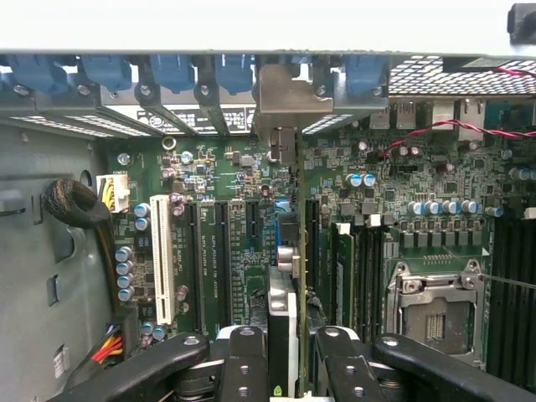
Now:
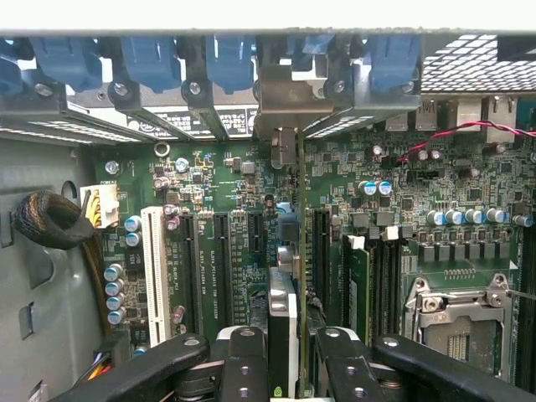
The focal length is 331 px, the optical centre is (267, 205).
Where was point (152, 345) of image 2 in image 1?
[159, 321]
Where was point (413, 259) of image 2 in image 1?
[394, 245]
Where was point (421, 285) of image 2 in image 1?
[402, 269]
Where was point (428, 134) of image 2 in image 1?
[408, 132]
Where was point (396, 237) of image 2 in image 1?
[378, 224]
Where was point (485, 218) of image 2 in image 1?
[460, 208]
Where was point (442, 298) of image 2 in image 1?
[421, 281]
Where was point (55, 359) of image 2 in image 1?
[74, 327]
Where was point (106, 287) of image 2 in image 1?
[117, 267]
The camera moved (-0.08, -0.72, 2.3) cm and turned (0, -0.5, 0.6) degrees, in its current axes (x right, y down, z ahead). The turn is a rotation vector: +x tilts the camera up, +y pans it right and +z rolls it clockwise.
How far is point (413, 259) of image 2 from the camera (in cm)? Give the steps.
Match in image 1: (394, 245)
Lens distortion: small
With the camera's turn undone = (394, 245) rotated by (0, 0.5, -0.6) degrees = (398, 244)
Parallax in x = 398 - 413 = -15 px
Pixels from centre = 398 - 267 = 131 px
Depth = (focal length * move right - pixels from centre * move ahead) / parallax = (331 * (-0.08) - 131 * 2.3) / (-15) = (-26.48 - 301.3) / (-15) = -327.78 / (-15) = 21.9 cm
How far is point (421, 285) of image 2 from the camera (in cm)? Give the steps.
Match in image 1: (402, 269)
Lens distortion: small
With the camera's turn undone = (402, 269) rotated by (0, 0.5, -0.6) degrees = (406, 268)
Parallax in y = 268 - 285 = -17 px
Pixels from centre = 268 - 205 = 63 px
Depth = (focal length * move down - pixels from centre * move ahead) / parallax = (331 * (-0.72) - 63 * 2.3) / (-17) = (-238.32 - 144.9) / (-17) = -383.22 / (-17) = 22.5 cm
